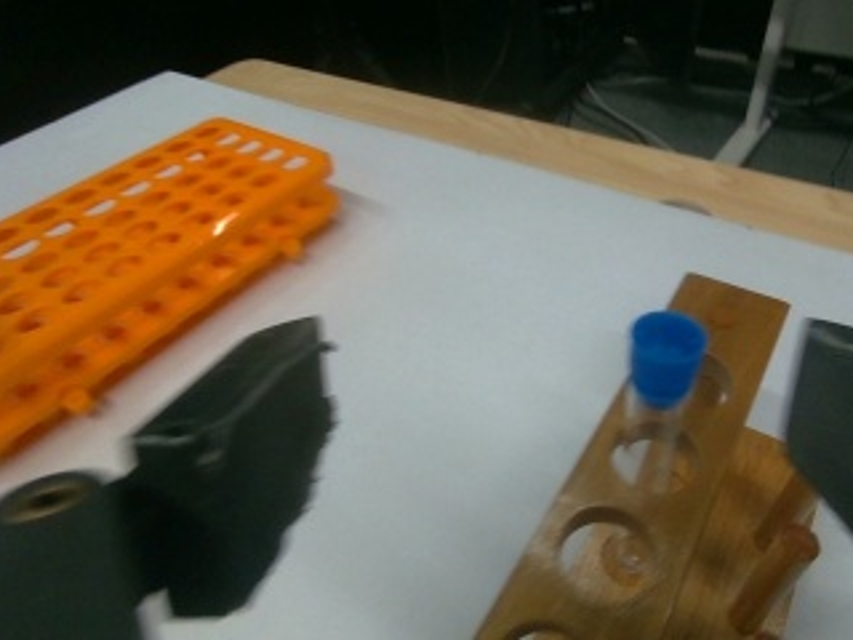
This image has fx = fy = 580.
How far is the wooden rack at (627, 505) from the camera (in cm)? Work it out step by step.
Physical size ≈ 6.1 cm
Edge pixels: (588, 446), (802, 571)
Size in the image = √((802 − 588)² + (571 − 446)²) = 248 px
Depth = focal length × physical size ÷ size in the image = 580 × 6.1 ÷ 248 = 14.3 cm
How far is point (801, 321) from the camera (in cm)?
29.2
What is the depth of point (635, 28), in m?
1.888
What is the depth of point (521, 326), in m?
0.306
